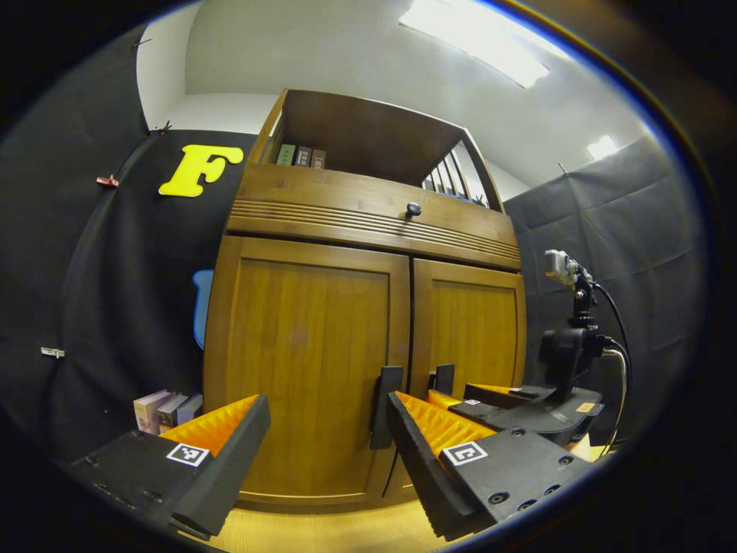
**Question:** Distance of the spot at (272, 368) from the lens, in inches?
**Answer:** 10.9 inches from the camera.

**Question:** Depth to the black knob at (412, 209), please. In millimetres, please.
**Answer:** Estimated at 389 millimetres.

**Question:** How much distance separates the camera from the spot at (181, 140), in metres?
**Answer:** About 0.686 metres from the camera.

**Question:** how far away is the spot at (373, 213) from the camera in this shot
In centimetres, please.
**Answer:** I'd say 38.3 centimetres.

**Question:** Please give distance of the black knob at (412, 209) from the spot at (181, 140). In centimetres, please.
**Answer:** approx 108.0 centimetres

